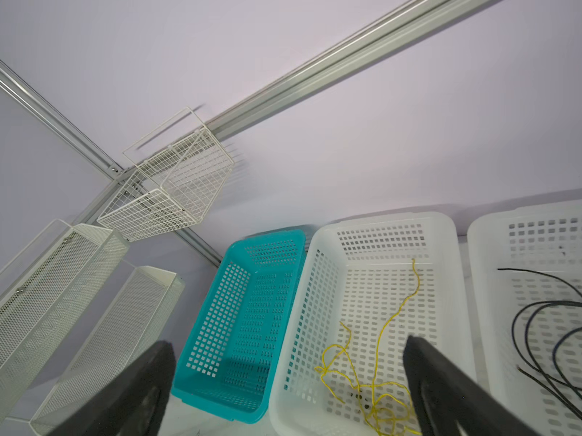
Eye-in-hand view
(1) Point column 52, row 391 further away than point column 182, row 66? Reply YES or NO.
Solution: YES
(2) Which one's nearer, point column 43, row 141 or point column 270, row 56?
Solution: point column 270, row 56
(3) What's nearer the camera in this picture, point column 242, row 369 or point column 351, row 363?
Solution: point column 351, row 363
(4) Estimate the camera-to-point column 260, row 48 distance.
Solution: around 34.0 cm
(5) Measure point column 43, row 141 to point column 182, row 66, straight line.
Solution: around 42.8 cm
